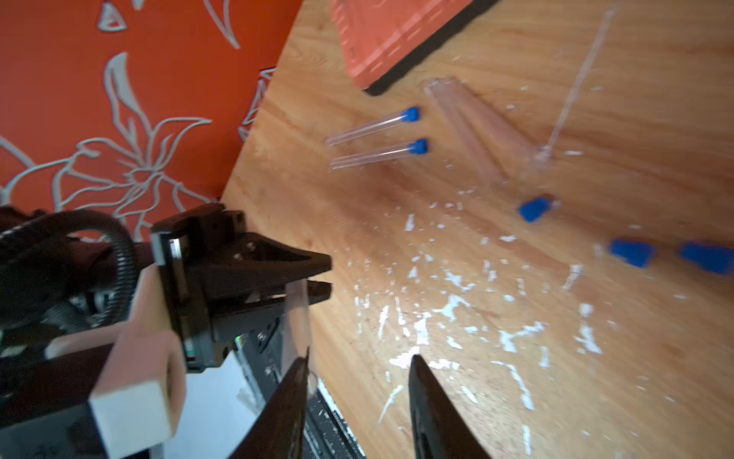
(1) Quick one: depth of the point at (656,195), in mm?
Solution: 184 millimeters
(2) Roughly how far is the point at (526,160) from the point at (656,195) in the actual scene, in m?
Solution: 0.087 meters
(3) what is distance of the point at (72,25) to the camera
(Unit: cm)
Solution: 40.8 centimeters
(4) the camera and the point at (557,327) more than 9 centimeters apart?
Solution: yes
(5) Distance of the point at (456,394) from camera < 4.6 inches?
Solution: no
